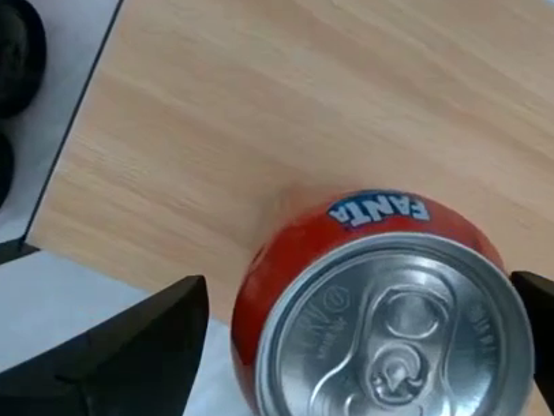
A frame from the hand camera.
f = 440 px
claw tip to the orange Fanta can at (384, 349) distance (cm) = 2.3
